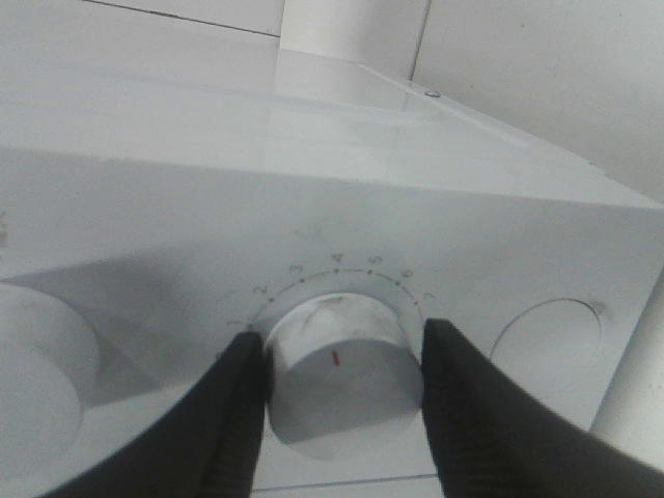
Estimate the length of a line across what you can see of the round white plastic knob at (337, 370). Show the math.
Real size: about 3.3 cm
Edge pixels: (268, 404), (406, 337)
Apparent size = sqrt((406 - 268)^2 + (404 - 337)^2) = 153 px
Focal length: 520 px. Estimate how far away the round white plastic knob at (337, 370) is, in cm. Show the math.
Depth = focal length * real size / apparent size = 520 * 3.3 / 153 = 11.2 cm
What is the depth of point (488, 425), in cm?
7.7
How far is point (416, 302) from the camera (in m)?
0.128
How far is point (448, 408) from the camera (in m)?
0.096
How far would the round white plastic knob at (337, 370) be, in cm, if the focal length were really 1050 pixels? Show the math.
Depth = focal length * real size / apparent size = 1050 * 3.3 / 153 = 22.6 cm
